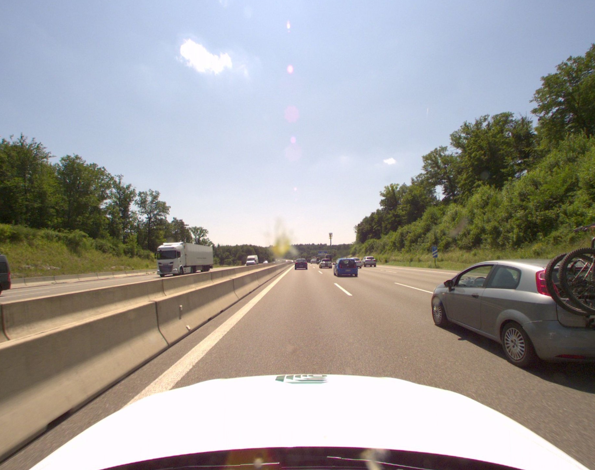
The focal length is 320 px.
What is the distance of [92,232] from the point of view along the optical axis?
70443 millimetres

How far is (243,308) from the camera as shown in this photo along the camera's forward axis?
973 centimetres

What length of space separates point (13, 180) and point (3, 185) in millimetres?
1609

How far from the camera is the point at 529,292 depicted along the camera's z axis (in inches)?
163

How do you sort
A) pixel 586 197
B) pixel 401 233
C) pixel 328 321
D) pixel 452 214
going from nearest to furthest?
pixel 328 321 < pixel 586 197 < pixel 452 214 < pixel 401 233

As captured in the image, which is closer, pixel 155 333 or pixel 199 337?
pixel 155 333

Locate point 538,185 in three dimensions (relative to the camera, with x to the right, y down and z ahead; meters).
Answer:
(26.41, -5.26, 35.22)

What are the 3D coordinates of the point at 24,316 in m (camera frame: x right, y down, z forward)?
(-4.83, 1.43, 5.52)

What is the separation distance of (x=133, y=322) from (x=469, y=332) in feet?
18.1

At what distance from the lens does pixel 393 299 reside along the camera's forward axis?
10984 millimetres

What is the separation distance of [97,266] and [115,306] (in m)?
47.2

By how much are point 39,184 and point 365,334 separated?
74.7 metres

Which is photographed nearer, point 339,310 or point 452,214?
point 339,310

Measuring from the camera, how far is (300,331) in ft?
21.1

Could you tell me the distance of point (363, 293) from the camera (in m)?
13.2

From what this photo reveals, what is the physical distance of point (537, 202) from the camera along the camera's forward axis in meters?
30.6

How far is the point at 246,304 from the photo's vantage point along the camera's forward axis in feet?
34.3

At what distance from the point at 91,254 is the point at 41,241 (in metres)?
7.66

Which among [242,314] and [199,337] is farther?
[242,314]

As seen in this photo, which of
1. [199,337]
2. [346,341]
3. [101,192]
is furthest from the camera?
[101,192]

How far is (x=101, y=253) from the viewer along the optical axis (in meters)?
53.3

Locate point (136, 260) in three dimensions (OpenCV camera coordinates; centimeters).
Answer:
(-3121, 499, 6097)

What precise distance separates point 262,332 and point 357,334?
1.94m
